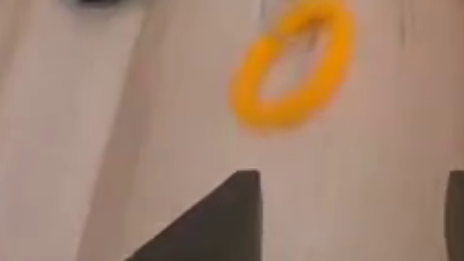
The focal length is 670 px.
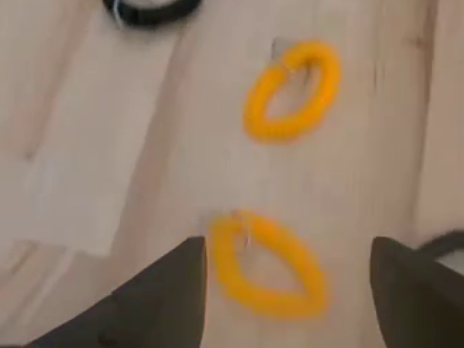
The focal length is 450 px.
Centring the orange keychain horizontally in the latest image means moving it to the left.
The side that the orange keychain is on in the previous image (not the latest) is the right.
